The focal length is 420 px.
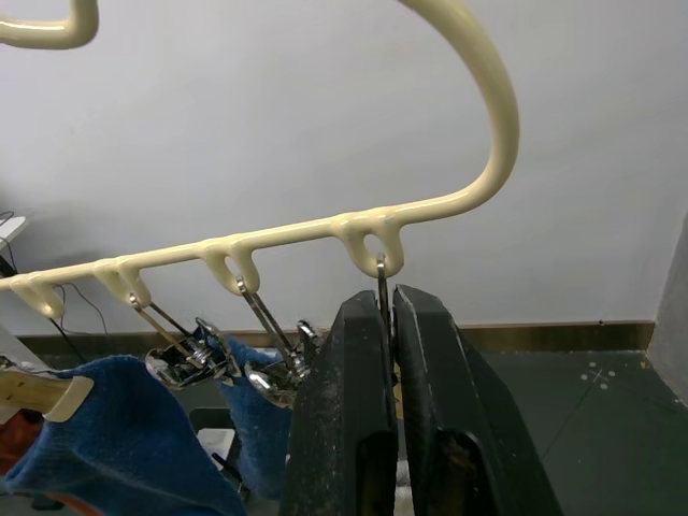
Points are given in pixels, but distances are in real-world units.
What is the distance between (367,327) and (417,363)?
12 mm

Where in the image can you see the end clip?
(381, 282)

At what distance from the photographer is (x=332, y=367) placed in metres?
0.071

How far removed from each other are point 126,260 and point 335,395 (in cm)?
12.1

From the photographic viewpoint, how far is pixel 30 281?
169mm

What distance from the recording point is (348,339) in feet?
0.249

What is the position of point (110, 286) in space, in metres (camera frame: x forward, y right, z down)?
(0.162, -0.090, 0.011)

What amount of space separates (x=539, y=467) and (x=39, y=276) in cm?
19.1

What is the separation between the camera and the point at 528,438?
0.062 metres

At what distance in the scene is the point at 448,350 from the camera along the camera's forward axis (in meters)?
0.072

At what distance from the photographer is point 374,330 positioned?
78mm

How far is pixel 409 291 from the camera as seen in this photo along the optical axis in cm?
9.4

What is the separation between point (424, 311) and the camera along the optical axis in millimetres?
83

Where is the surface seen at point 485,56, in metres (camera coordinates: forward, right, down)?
(0.079, 0.027, -0.038)
